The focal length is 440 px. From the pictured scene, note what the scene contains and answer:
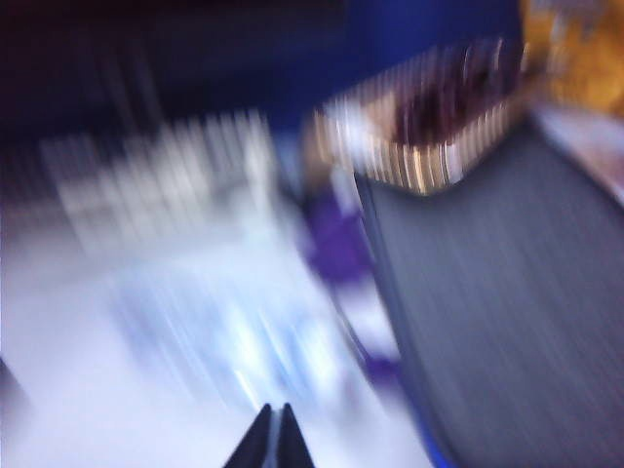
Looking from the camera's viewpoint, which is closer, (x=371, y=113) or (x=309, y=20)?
(x=371, y=113)

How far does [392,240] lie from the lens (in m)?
0.32

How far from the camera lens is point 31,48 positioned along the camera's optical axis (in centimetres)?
51.0

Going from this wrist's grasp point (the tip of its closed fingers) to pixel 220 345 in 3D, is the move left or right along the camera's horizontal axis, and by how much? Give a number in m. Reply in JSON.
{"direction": "left", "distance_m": 0.073}

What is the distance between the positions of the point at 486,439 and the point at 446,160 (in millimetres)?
196

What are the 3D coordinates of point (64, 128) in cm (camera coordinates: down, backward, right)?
(-16.0, -68.3, -38.7)

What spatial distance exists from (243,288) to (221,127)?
0.33 metres

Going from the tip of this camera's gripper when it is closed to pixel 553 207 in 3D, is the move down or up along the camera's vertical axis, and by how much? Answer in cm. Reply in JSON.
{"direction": "up", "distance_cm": 5.4}

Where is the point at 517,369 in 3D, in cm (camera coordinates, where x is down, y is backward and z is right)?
(6.3, -20.7, 9.3)

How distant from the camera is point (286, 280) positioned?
431mm

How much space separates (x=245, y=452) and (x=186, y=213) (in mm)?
479

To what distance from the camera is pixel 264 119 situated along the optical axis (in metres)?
0.67

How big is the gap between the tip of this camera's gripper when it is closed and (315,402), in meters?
0.22

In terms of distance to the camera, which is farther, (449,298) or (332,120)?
(332,120)

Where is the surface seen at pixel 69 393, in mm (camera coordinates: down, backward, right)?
(133, -369, -206)

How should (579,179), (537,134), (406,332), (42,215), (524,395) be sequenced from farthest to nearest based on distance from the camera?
(42,215)
(537,134)
(579,179)
(406,332)
(524,395)

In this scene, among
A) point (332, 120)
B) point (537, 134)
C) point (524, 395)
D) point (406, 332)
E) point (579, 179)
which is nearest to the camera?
point (524, 395)

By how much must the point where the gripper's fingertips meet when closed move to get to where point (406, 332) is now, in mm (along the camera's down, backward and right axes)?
(19, -151, 58)

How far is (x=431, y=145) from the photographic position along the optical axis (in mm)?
352

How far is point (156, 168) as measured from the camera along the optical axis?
0.62m

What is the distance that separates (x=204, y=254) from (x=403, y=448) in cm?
32.5

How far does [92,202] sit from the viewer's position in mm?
591

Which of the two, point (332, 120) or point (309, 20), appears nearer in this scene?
point (332, 120)

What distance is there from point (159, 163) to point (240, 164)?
13.3 cm

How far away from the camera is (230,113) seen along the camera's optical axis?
0.67 m

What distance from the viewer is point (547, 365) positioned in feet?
0.67

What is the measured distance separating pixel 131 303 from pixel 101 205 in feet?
0.61
